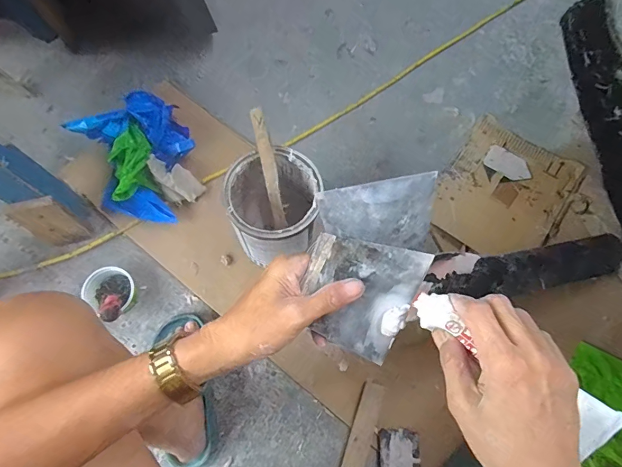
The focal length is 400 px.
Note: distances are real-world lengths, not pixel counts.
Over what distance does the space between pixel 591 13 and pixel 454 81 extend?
1.306ft

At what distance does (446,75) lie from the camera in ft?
3.267

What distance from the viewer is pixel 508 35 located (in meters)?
1.030

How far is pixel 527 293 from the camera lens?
700 mm

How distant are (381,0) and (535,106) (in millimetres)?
473

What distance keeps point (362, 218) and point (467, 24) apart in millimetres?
953

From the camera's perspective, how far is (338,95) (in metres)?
0.965

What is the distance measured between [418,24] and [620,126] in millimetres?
537

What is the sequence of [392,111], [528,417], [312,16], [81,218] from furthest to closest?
[312,16], [392,111], [81,218], [528,417]

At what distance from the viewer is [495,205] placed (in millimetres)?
860

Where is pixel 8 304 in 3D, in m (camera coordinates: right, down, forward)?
(-0.260, 0.062, 0.352)

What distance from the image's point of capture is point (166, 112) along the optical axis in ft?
2.813

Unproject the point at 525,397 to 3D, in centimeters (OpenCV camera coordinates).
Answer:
(13.5, 10.4, 24.5)

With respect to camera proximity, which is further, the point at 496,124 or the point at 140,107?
the point at 496,124

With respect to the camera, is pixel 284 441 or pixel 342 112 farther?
pixel 342 112

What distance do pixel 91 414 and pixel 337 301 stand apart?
7.78 inches

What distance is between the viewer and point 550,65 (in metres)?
0.994

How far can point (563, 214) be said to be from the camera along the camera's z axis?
2.824 ft

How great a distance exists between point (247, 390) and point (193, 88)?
27.22 inches

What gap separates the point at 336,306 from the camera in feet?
1.028

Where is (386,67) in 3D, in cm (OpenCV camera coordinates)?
(18.4, -40.0, 98.8)

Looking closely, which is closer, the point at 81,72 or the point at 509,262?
the point at 509,262

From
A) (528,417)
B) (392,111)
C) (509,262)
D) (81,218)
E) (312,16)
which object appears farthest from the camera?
(312,16)
